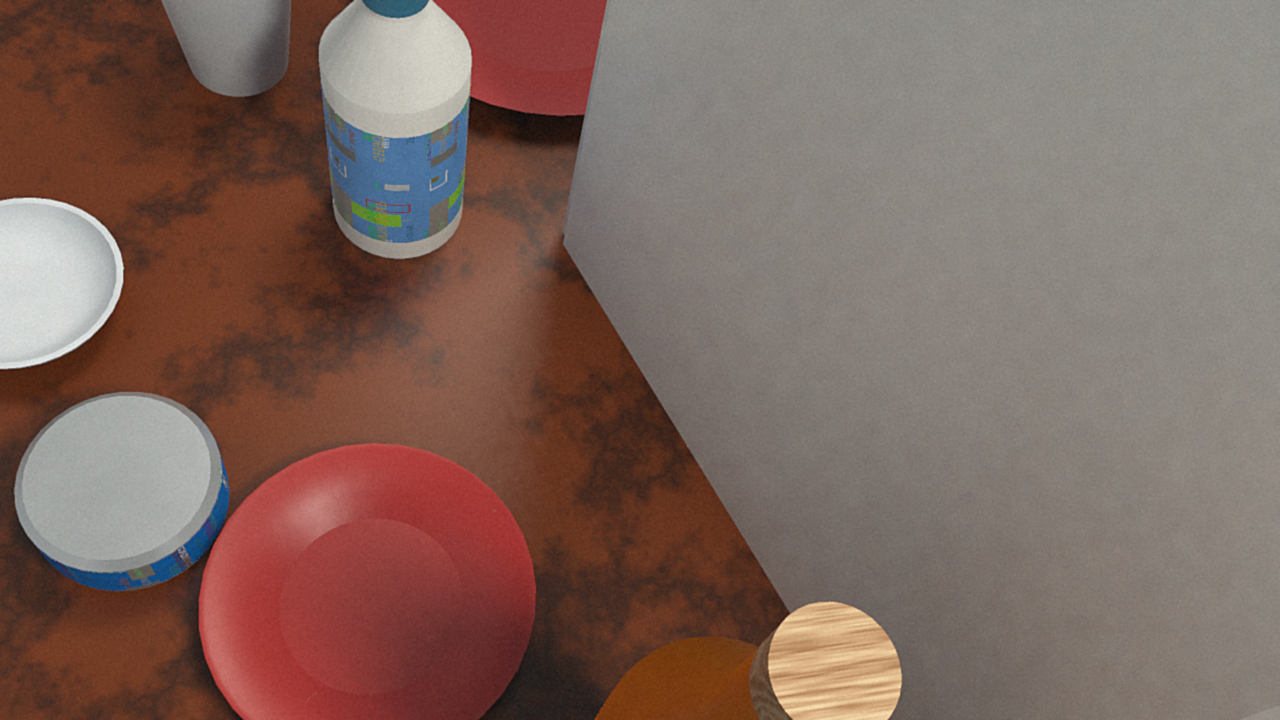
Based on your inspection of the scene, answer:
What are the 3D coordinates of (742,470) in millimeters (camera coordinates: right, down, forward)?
(48, 52, 569)

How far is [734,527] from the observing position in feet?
1.97

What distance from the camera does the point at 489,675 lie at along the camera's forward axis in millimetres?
532

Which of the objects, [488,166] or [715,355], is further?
[488,166]

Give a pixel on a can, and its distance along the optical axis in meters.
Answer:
[123,491], 0.524 meters

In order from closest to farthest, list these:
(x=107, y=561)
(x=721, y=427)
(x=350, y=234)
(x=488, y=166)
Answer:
(x=107, y=561)
(x=721, y=427)
(x=350, y=234)
(x=488, y=166)

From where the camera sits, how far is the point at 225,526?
21.28 inches

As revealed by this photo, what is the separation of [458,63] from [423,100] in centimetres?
2.5

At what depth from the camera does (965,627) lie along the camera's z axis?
44.7cm

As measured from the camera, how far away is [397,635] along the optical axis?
1.788 ft

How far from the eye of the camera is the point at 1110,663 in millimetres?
379

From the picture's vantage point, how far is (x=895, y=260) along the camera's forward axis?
39.7cm

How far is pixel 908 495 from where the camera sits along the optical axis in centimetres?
44.7

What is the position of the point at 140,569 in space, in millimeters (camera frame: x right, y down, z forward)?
(-213, 89, 516)

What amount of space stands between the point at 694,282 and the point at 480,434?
142mm

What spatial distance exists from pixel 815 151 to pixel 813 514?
0.18m

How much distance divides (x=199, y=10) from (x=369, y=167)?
12.7 cm

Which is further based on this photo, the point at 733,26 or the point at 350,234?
the point at 350,234
